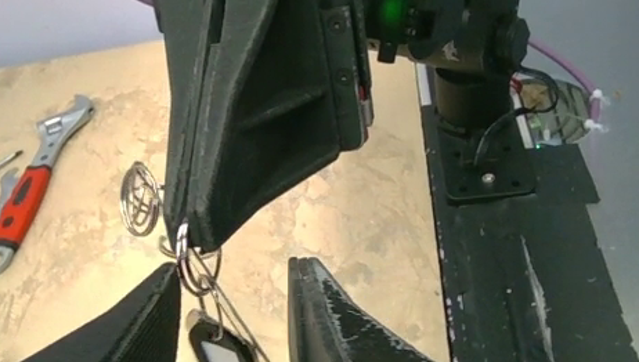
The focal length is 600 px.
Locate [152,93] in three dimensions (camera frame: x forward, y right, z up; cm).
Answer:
(69.7, -20.1, 10.5)

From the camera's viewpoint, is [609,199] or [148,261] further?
[148,261]

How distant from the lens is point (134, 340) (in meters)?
0.098

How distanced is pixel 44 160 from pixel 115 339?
0.599 m

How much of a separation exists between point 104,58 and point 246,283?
0.446m

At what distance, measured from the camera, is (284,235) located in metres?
0.511

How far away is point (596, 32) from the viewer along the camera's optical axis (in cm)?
60.5

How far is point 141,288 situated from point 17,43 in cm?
86.7

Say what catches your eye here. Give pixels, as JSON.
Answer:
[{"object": "thin silvery keyring", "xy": [184, 245]}]

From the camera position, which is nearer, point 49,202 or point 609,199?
point 609,199

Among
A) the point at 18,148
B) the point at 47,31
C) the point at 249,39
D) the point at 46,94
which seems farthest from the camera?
the point at 47,31

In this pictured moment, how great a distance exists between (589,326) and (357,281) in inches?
6.35

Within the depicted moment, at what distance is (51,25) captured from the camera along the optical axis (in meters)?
0.825

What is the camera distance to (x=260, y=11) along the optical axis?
16.7cm

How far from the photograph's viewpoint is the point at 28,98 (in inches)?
29.24

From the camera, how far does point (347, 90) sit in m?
0.202

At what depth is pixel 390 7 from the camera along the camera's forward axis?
0.995ft

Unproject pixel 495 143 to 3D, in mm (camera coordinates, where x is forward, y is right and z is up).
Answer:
(519, 149, 33)
